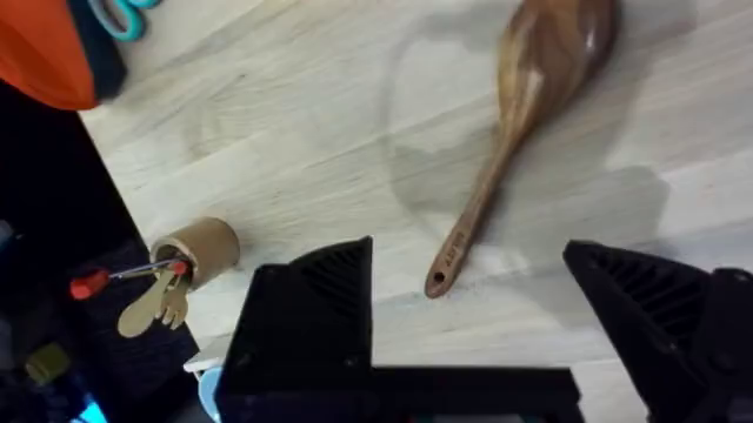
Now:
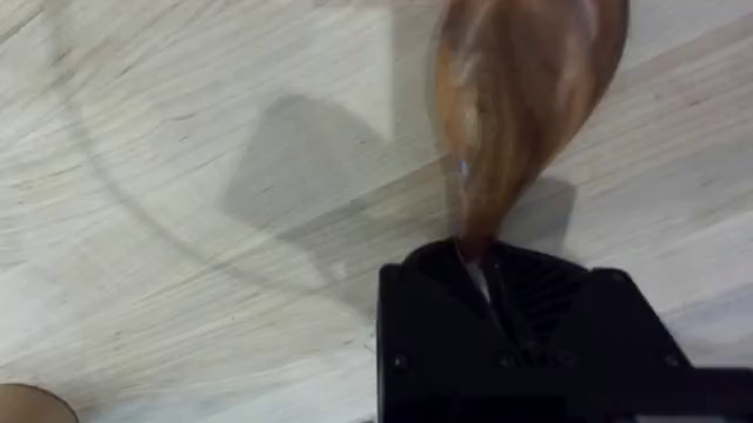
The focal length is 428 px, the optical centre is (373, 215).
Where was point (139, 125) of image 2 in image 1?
[324, 62]
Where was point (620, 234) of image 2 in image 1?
[601, 168]
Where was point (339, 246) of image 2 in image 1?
[414, 150]
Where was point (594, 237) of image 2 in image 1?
[582, 168]
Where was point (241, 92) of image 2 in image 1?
[378, 48]
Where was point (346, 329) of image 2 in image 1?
[409, 214]
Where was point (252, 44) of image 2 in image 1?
[388, 22]
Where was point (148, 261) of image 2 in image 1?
[307, 145]
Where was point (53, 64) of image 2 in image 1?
[294, 27]
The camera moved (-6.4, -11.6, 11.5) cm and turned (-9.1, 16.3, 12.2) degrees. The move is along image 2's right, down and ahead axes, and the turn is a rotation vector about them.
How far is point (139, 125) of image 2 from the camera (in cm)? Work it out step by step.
Same point in image 1: (324, 62)
Lens distortion: small
Corrected for the turn = (324, 62) rotated by (9.1, -16.3, -12.2) degrees = (138, -8)
Disparity in y = -8 - 125 = -133 px
Pixels from centre = -8 - 215 = -223 px
Depth = (focal length * move down - pixels from centre * move ahead) / disparity = (428 * (-11.6) - (-223) * 11.5) / (-133) = (-4964.8 - (-2564.5)) / (-133) = -2400.3 / (-133) = 18.0 cm
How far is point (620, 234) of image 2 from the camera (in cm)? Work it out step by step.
Same point in image 1: (601, 168)
Lens distortion: small
Corrected for the turn = (601, 168) rotated by (9.1, -16.3, -12.2) degrees = (447, 73)
Disparity in x = 447 - 620 = -173 px
Pixels from centre = 447 - 373 = 74 px
Depth = (focal length * move right - pixels from centre * move ahead) / disparity = (428 * (-6.4) - 74 * 11.5) / (-173) = (-2739.2 - 851) / (-173) = -3590.2 / (-173) = 20.8 cm
